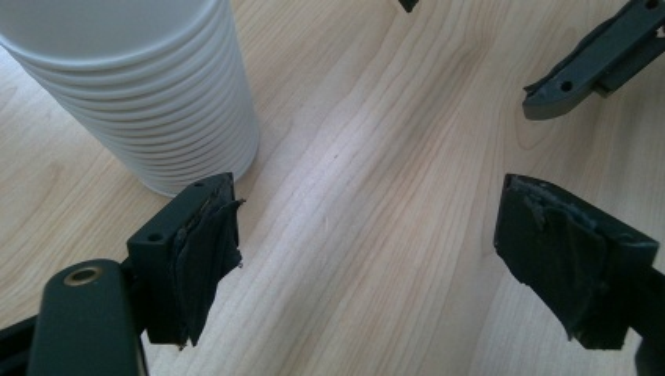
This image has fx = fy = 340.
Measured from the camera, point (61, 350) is 4.9 cm away.
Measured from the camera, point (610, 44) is 9.2 cm away.
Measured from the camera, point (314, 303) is 15.9 cm away.
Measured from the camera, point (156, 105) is 11.4 cm away.
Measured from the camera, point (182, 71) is 10.9 cm away.
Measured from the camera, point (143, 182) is 17.2 cm away.
